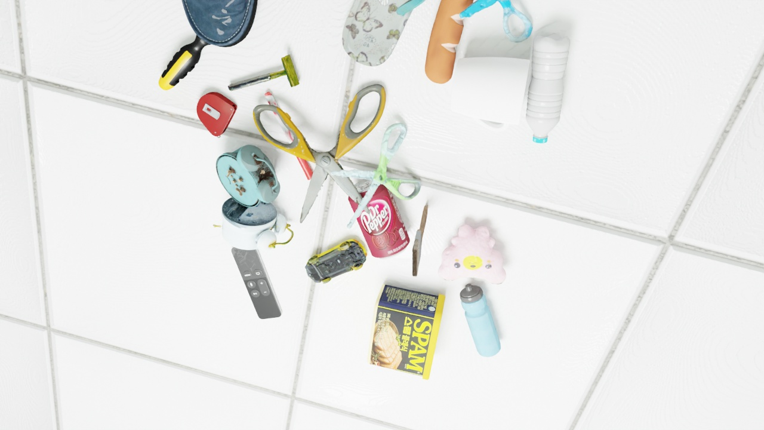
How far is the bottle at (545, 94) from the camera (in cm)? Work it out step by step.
Edge pixels: (552, 33), (539, 143)
Real span ~ 14.3 cm
Span in pixels = sqrt((552 - 539)**2 + (143 - 33)**2) = 111 px
Focal length ~ 550 px
Depth = focal length * real span / span in pixels = 550 * 14.3 / 111 = 70.9 cm
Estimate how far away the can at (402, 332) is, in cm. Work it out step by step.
Edge pixels: (413, 290), (397, 370)
Real span ~ 13.4 cm
Span in pixels = sqrt((413 - 397)**2 + (370 - 290)**2) = 82 px
Depth = focal length * real span / span in pixels = 550 * 13.4 / 82 = 89.9 cm
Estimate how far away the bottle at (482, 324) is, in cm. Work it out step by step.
Edge pixels: (468, 284), (492, 356)
Real span ~ 12.2 cm
Span in pixels = sqrt((492 - 468)**2 + (356 - 284)**2) = 76 px
Depth = focal length * real span / span in pixels = 550 * 12.2 / 76 = 88.3 cm
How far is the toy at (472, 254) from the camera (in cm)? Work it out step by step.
Edge pixels: (438, 272), (505, 272)
Real span ~ 10.1 cm
Span in pixels = 505 - 438 = 67 px
Depth = focal length * real span / span in pixels = 550 * 10.1 / 67 = 82.9 cm
